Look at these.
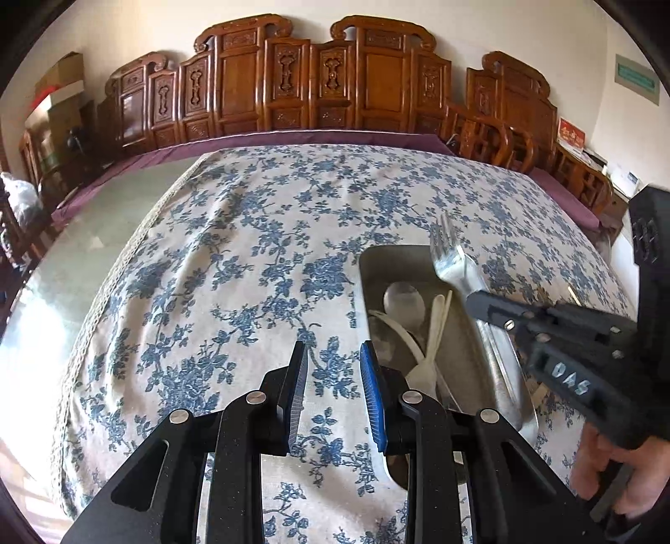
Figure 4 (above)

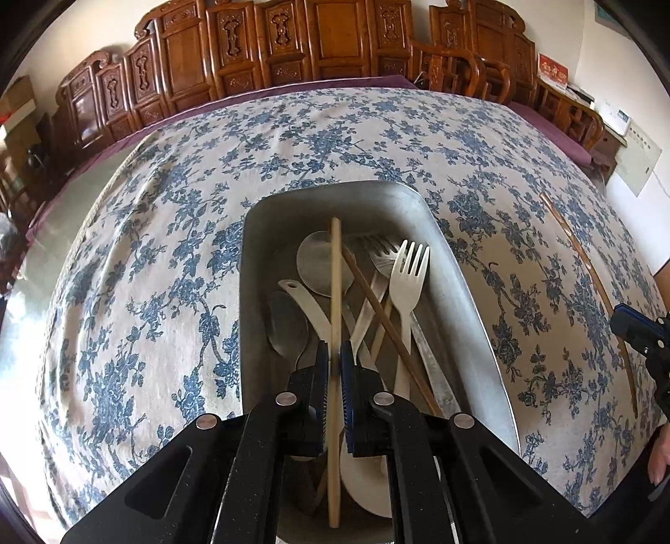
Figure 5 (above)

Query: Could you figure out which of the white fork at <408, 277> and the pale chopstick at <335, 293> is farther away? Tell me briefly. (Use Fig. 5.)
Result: Probably the white fork.
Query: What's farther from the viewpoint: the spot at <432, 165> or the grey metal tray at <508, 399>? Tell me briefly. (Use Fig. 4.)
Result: The spot at <432, 165>, by depth.
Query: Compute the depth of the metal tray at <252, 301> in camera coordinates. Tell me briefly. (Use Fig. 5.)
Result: Looks like 14.7 centimeters.
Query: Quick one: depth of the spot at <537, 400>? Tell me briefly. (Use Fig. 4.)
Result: Maybe 18.4 centimeters.
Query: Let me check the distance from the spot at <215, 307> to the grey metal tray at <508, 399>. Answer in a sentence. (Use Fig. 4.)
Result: They're about 29.7 centimeters apart.
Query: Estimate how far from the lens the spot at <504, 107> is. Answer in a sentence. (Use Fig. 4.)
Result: The camera is 93.4 centimeters from the spot at <504, 107>.
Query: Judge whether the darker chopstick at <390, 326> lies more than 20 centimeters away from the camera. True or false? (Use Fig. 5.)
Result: false
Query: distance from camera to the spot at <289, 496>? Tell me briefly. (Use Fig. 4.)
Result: 14.0 centimeters or so.
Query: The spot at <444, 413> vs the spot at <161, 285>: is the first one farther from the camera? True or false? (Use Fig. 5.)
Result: false
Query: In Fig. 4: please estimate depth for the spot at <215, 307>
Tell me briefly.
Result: Maybe 25.3 centimeters.
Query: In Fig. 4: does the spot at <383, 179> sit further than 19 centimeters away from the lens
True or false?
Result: true
